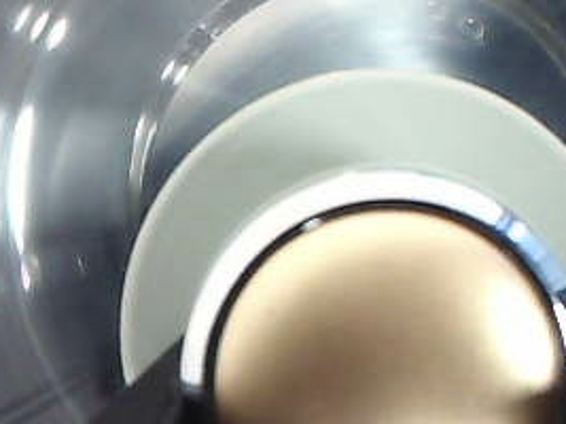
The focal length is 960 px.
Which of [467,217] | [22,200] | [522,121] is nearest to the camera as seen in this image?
[467,217]

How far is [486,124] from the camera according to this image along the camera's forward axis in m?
0.131

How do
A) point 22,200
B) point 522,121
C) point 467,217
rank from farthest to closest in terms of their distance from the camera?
point 22,200 > point 522,121 > point 467,217

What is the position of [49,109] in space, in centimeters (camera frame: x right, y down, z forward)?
(-5.9, -2.7, 25.4)

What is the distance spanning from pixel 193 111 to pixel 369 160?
5.99 inches

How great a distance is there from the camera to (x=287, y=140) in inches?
5.14

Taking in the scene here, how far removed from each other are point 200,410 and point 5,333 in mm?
149

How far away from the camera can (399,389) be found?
0.357 feet

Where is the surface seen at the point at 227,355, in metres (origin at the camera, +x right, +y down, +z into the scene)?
(-0.006, 0.016, 0.109)

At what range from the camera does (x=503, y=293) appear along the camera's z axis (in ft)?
0.347

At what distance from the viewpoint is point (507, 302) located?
0.106 metres

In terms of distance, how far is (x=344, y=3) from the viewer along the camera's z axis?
27.2cm

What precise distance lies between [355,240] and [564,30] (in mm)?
182

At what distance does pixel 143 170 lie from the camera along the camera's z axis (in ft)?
0.894

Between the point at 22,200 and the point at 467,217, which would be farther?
the point at 22,200

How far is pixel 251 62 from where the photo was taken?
0.273m

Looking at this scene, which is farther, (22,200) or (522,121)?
(22,200)

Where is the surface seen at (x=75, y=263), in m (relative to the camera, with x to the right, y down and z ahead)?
(-0.054, 0.013, 0.265)

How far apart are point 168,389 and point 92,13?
0.525ft

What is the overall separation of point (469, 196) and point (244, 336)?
0.096 feet

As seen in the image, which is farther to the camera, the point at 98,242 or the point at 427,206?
the point at 98,242

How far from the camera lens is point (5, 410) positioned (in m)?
0.234
